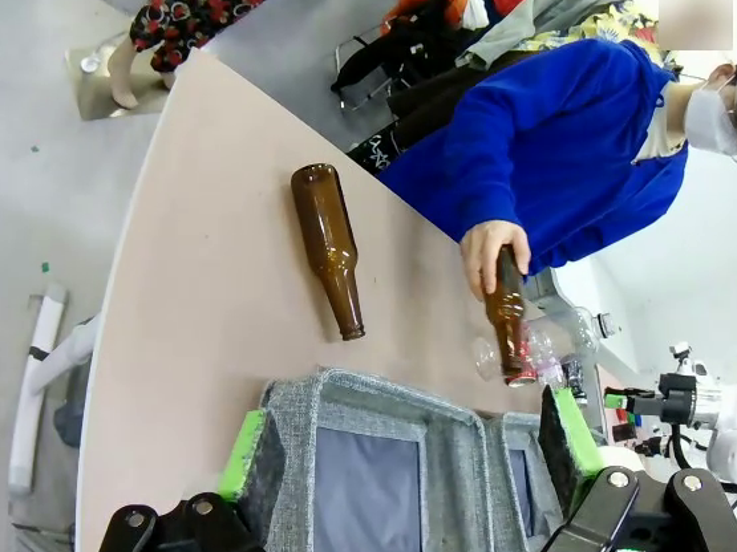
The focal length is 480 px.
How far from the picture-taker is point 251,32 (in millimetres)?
1981

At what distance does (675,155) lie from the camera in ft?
2.397

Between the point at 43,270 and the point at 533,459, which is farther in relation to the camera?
the point at 43,270

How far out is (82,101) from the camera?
122.9 centimetres

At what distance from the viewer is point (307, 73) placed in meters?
2.238

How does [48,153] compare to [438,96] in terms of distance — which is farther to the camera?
[438,96]

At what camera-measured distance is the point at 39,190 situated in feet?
3.514

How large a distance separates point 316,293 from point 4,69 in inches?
50.95

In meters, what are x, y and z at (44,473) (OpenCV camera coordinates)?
(-0.746, 0.442, 0.857)

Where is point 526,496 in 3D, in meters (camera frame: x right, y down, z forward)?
(0.277, 0.392, 0.758)

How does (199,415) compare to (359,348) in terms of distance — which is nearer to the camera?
(199,415)

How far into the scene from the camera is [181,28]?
1.145 metres

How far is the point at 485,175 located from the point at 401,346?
257mm

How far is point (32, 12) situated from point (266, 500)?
1728 millimetres

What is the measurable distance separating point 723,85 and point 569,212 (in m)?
0.381

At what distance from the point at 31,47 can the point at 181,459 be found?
4.788 feet

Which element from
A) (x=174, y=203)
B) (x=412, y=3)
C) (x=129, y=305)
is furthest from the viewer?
(x=412, y=3)

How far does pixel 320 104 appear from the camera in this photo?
7.377ft

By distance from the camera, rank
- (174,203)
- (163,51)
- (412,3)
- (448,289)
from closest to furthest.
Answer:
(174,203), (448,289), (163,51), (412,3)

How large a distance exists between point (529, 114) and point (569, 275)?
943 mm

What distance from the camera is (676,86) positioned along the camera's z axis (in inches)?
27.14

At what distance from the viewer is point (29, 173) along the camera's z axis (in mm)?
1056

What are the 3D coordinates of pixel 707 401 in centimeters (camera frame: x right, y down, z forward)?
(58.5, 21.7, 66.8)
